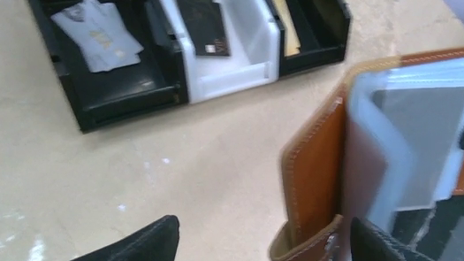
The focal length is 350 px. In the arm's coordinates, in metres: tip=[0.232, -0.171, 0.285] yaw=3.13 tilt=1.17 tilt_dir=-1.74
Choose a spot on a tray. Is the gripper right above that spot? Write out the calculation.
Tray: pixel (129, 101)
Where the gripper would land: (186, 258)
Offset right in the image ≈ -0.079 m
Offset up in the image ≈ 0.156 m
Image right, in the arm's axes = (cos(yaw), sin(yaw)) = (cos(3.13), sin(3.13)) = (-1.000, 0.012)
Image up, in the arm's axes = (-sin(yaw), cos(yaw)) = (-0.012, -1.000)
Move = offset right · image right + offset up · image up = -0.079 · (-1.000, 0.012) + 0.156 · (-0.012, -1.000) = (0.077, -0.157) m
Target = tip + move = (0.232, -0.171) + (0.077, -0.157) = (0.309, -0.328) m
Length of the move = √(0.077² + (-0.157)²) = 0.175 m
Lined up (within 0.02 m)? 0.175 ≥ 0.02, so no
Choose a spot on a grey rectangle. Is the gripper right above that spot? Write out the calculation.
Grey rectangle: pixel (421, 116)
Where the gripper would land: (186, 258)
Offset right in the image ≈ 0.082 m
Offset up in the image ≈ 0.060 m
Image right, in the arm's axes = (cos(yaw), sin(yaw)) = (cos(3.13), sin(3.13)) = (-1.000, 0.012)
Image up, in the arm's axes = (-sin(yaw), cos(yaw)) = (-0.012, -1.000)
Move = offset right · image right + offset up · image up = 0.082 · (-1.000, 0.012) + 0.060 · (-0.012, -1.000) = (-0.083, -0.059) m
Target = tip + move = (0.232, -0.171) + (-0.083, -0.059) = (0.149, -0.230) m
Length of the move = √((-0.083)² + (-0.059)²) = 0.102 m
Lined up (within 0.02 m)? 0.102 ≥ 0.02, so no
